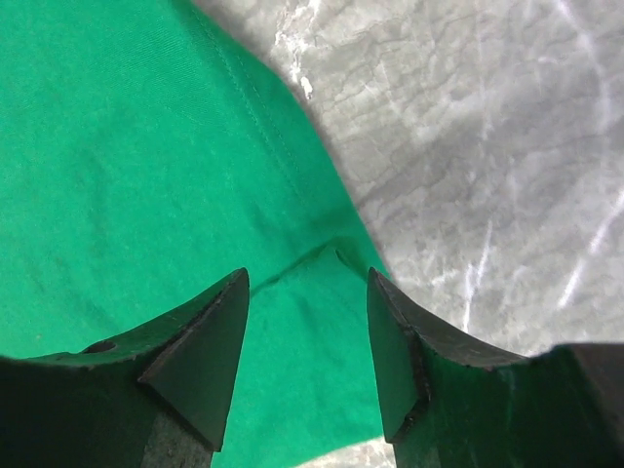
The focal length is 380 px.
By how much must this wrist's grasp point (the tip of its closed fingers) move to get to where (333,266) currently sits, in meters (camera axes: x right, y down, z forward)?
(0.012, -0.002, 0.034)

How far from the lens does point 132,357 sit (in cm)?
6.5

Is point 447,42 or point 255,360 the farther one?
point 255,360

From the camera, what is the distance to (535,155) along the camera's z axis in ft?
0.527

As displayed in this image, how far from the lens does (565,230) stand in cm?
17.0

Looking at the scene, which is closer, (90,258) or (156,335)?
(156,335)

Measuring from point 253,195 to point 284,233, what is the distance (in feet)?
0.074

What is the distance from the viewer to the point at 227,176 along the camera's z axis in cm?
17.2

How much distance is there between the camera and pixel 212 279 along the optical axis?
0.191 metres

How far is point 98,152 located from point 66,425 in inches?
6.01

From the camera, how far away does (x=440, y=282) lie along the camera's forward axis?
184 mm

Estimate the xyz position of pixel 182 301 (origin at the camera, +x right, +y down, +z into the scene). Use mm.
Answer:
(-70, 36, 196)

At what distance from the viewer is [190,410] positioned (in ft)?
0.280

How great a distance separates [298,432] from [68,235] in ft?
0.536

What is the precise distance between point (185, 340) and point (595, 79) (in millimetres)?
174

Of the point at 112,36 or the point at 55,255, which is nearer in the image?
the point at 112,36

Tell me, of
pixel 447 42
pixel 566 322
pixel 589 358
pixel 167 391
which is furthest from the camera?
pixel 566 322

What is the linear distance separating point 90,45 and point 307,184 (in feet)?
0.350

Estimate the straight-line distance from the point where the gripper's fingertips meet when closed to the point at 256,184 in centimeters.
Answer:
5.1

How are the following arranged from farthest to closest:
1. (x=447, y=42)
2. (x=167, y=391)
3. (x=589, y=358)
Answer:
(x=447, y=42) > (x=167, y=391) > (x=589, y=358)

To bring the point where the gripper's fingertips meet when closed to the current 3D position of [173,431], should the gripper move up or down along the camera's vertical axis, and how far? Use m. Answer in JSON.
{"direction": "down", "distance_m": 0.022}

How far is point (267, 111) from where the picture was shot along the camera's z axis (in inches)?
6.31

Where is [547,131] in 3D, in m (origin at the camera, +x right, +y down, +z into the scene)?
(0.094, -0.042, 0.157)

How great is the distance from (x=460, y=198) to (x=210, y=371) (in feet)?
0.411

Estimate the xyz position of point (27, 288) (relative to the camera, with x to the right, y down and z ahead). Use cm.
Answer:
(-15.5, 3.0, 20.1)

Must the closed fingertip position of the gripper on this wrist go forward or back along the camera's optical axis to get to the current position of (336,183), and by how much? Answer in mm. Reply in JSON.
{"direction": "forward", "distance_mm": 20}

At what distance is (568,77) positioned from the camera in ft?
0.490
